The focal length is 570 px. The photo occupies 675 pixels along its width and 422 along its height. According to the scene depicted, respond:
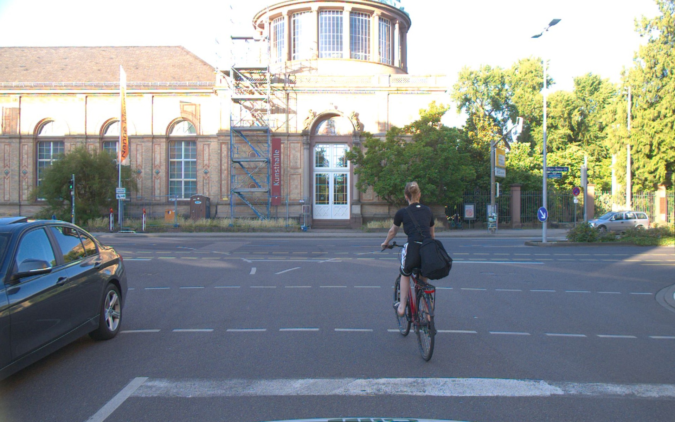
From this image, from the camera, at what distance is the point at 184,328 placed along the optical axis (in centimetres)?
738

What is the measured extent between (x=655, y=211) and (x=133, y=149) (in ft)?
129

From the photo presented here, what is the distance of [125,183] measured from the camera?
38.6 m

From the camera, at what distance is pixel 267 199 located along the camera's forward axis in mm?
40784

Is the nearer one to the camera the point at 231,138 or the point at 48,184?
the point at 48,184

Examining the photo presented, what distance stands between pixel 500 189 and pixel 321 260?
29.3m

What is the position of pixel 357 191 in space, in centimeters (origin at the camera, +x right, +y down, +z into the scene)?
(103, -108, 4045)

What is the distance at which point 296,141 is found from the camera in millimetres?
40819

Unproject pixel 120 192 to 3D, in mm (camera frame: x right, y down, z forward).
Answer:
(-13933, -903, 35585)

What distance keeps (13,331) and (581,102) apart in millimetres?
74942

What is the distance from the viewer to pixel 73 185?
1393 inches

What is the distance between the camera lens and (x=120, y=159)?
36558 millimetres

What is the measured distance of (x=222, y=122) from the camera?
40.7 m

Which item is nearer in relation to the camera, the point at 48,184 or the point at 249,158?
the point at 48,184

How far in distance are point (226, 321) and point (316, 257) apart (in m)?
10.6

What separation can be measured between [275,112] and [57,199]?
50.5 feet

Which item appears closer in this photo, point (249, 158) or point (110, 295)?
point (110, 295)

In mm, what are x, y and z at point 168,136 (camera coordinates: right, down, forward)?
(-12835, -4992, 41772)

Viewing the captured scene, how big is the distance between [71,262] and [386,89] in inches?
1423

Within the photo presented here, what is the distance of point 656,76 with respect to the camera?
1684 inches

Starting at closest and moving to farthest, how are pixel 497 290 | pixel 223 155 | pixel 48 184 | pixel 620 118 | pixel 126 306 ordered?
pixel 126 306, pixel 497 290, pixel 48 184, pixel 223 155, pixel 620 118

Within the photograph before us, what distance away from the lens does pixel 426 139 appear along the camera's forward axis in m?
36.9

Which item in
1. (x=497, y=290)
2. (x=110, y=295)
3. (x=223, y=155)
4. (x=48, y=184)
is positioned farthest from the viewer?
(x=223, y=155)
